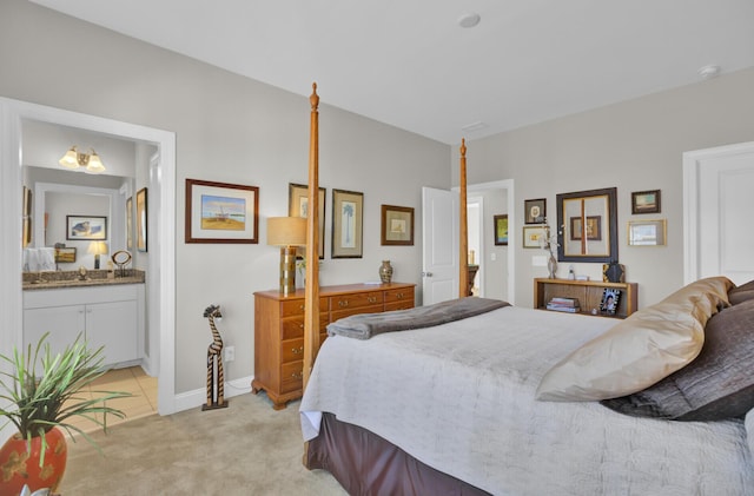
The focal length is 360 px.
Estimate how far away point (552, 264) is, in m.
4.023
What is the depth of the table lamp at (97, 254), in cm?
415.2
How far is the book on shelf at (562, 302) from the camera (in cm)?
383.8
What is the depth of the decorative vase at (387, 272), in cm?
391.4
